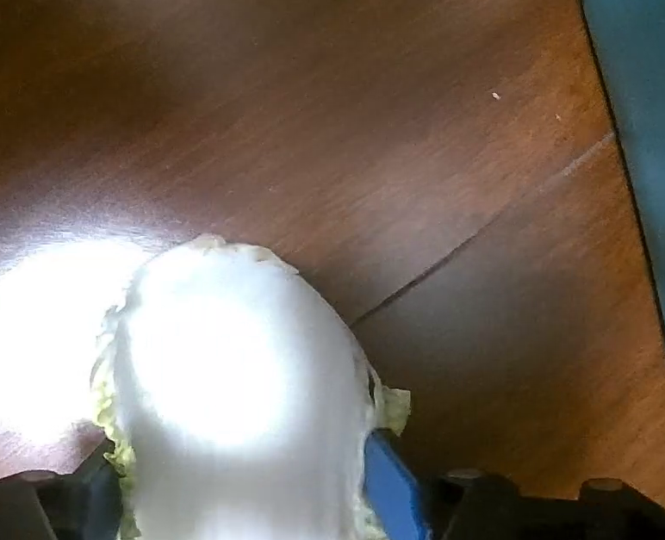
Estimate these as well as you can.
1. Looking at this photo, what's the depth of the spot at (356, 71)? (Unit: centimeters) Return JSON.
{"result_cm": 18.6}
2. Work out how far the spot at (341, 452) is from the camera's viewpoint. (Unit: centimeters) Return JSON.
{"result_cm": 14.8}
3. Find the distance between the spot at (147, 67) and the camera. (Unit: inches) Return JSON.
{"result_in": 6.9}
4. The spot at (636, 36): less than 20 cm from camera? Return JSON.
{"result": true}
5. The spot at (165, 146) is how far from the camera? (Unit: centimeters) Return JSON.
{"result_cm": 17.6}
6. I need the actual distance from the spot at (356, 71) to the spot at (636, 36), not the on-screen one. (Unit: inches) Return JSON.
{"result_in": 3.3}
